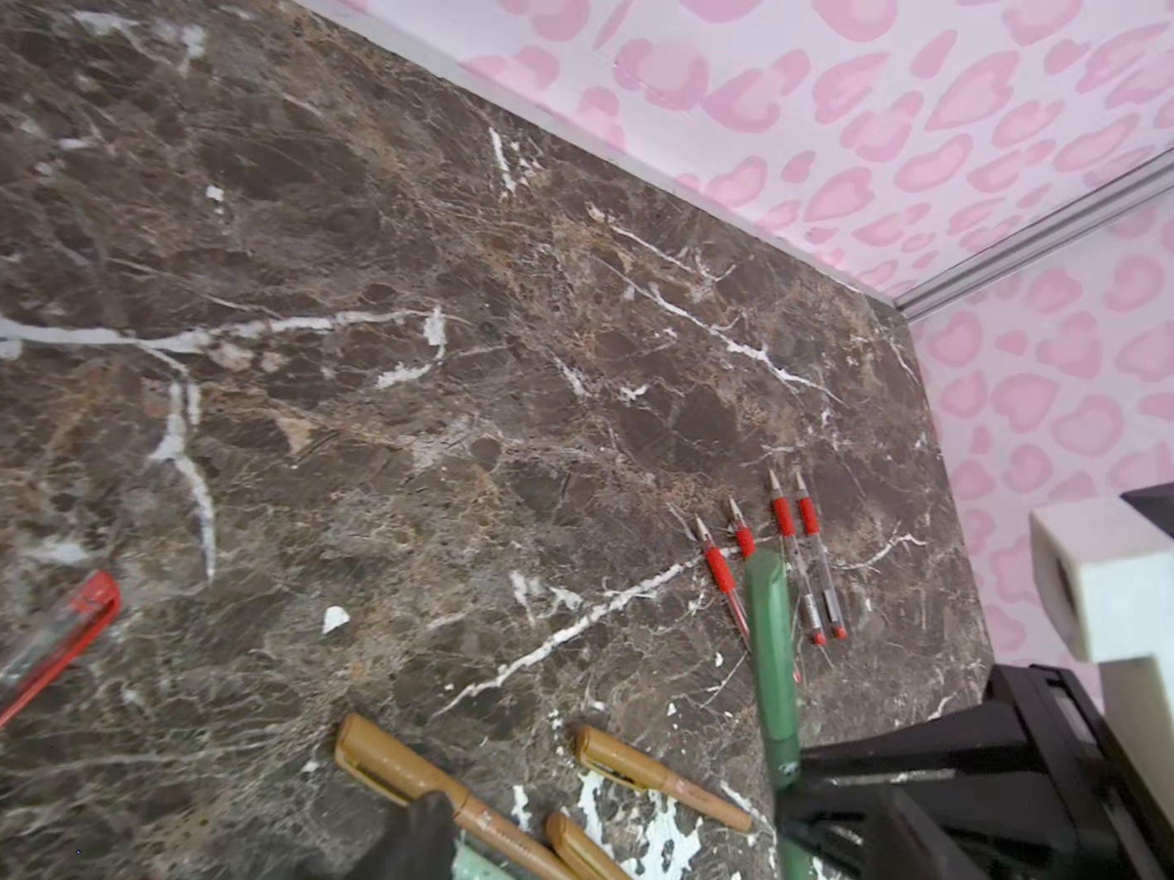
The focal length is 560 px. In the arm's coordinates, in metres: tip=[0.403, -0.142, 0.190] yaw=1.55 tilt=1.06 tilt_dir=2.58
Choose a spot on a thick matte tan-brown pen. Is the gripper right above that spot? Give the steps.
Thick matte tan-brown pen: at (370, 754)
Going straight down, the gripper lands at: (352, 775)
Error right in the picture ~ 0.004 m
Error up in the picture ~ 0.006 m
Picture right, in the arm's axes = (cos(yaw), sin(yaw)) = (cos(1.55), sin(1.55)) = (0.021, 1.000)
Picture up, in the arm's axes = (-sin(yaw), cos(yaw)) = (-1.000, 0.021)
Move = error right * picture right + error up * picture up = 0.004 * (0.021, 1.000) + 0.006 * (-1.000, 0.021) = (-0.006, 0.004) m
New position = tip + move = (0.403, -0.142) + (-0.006, 0.004) = (0.397, -0.138) m
Length of the move = sqrt((-0.006)**2 + 0.004**2) = 0.007 m
Lined up (within 0.02 m)? 0.007 < 0.02, so yes
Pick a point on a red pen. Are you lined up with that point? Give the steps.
Red pen: at (782, 506)
Going straight down, the gripper lands at: (352, 775)
Error right in the picture ~ 0.285 m
Error up in the picture ~ 0.174 m
Picture right, in the arm's axes = (cos(yaw), sin(yaw)) = (cos(1.55), sin(1.55)) = (0.021, 1.000)
Picture up, in the arm's axes = (-sin(yaw), cos(yaw)) = (-1.000, 0.021)
Move = error right * picture right + error up * picture up = 0.285 * (0.021, 1.000) + 0.174 * (-1.000, 0.021) = (-0.168, 0.289) m
New position = tip + move = (0.403, -0.142) + (-0.168, 0.289) = (0.235, 0.147) m
Length of the move = sqrt((-0.168)**2 + 0.289**2) = 0.334 m
Lined up (within 0.02 m)? 0.334 >= 0.02, so no
